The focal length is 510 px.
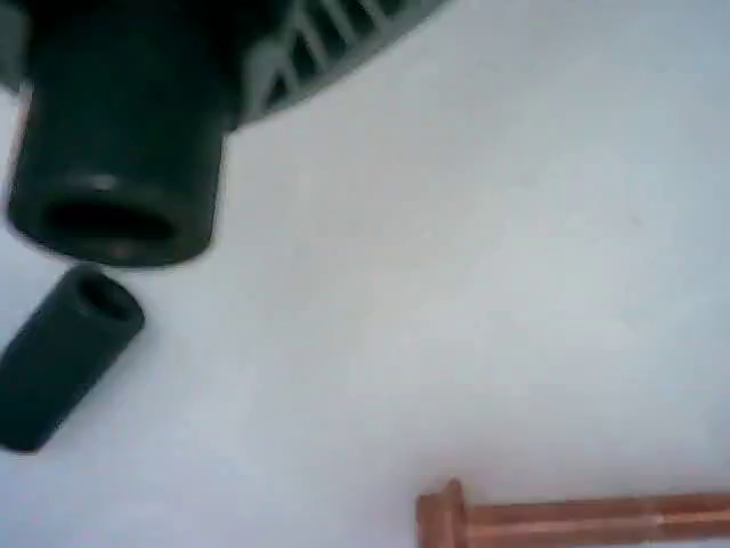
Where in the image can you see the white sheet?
[478, 285]

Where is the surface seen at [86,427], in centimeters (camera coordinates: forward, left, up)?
(19.5, 11.0, -5.8)

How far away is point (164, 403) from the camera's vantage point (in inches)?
7.93

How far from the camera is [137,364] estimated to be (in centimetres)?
20.7

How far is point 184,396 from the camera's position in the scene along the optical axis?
0.667 feet

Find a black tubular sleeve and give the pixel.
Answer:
[114,171]

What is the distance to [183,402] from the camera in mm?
202

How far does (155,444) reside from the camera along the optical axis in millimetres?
195

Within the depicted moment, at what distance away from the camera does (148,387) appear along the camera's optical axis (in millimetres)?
203

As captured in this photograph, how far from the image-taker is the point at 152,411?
7.87 inches

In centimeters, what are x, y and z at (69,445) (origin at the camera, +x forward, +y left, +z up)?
(19.2, 11.5, -6.4)

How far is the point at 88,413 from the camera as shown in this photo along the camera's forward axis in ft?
0.648
